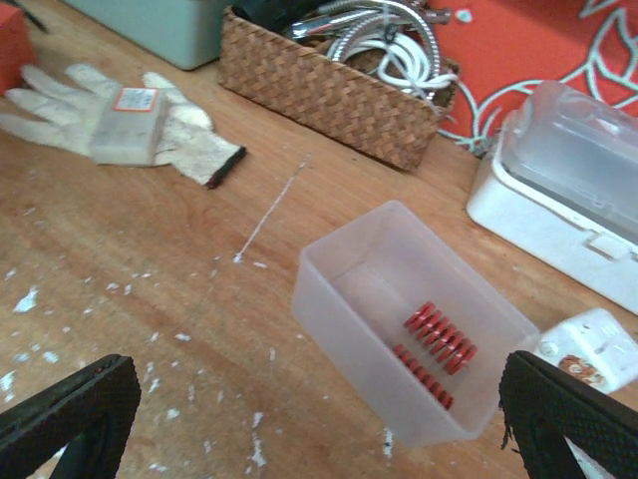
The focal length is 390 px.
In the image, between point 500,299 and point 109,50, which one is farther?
point 109,50

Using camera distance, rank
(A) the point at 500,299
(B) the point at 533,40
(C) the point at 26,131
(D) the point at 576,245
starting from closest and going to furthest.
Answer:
(A) the point at 500,299, (C) the point at 26,131, (D) the point at 576,245, (B) the point at 533,40

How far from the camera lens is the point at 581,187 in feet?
1.179

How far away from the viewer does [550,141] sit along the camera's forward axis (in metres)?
0.357

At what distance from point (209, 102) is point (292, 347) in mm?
299

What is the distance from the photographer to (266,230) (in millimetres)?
344

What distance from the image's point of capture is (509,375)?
9.2 centimetres

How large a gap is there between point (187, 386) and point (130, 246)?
11.7 centimetres

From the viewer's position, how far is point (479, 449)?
27.4 centimetres

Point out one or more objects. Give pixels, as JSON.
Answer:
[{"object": "clear plastic bin", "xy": [339, 259]}]

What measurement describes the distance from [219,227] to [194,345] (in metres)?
0.108

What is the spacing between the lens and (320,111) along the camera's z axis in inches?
16.92

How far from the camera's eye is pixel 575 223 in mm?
379

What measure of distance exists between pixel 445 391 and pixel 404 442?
44mm

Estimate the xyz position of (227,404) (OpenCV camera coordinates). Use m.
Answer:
(-0.056, 0.106, 0.244)

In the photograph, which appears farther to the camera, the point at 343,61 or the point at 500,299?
the point at 343,61

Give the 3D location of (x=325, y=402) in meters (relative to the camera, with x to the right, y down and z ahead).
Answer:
(0.007, 0.112, 0.263)

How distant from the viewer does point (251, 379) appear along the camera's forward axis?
25.8 cm
